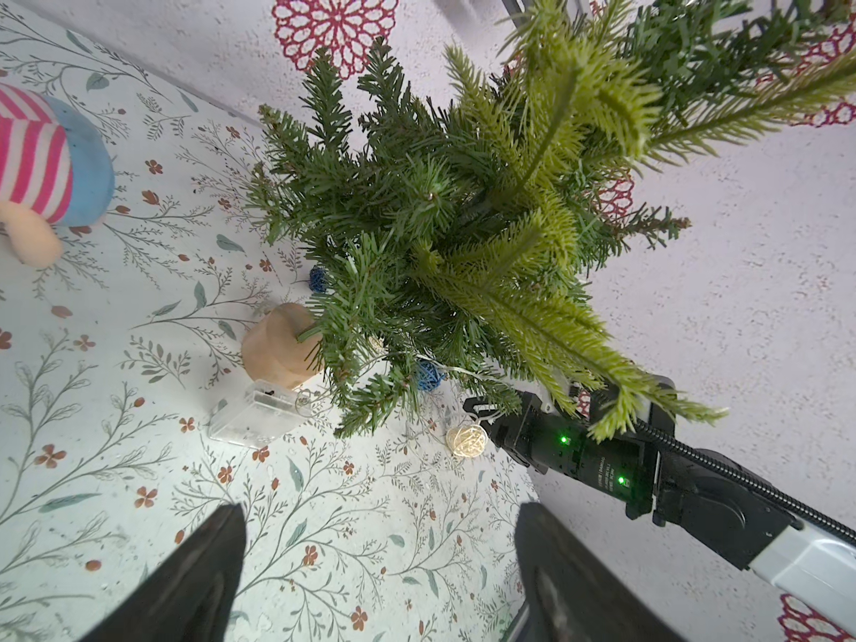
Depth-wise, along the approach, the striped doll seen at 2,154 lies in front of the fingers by 0.178 m.
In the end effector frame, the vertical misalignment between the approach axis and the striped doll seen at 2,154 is 0.073 m up.
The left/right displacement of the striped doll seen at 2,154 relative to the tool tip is 0.238 m to the left.
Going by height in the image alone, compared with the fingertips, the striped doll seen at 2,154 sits higher.
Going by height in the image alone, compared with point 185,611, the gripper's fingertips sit higher.
